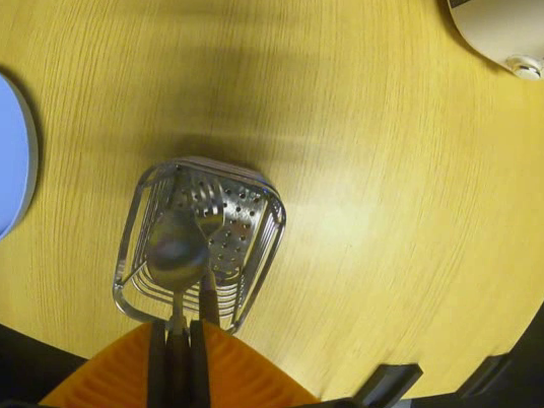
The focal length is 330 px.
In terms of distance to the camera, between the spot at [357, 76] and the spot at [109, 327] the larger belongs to the spot at [109, 327].
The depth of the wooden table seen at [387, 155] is 25 centimeters.
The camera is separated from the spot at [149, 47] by 23 centimeters.
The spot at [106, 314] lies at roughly 28 centimeters from the camera.
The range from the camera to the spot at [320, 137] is 24 centimeters.
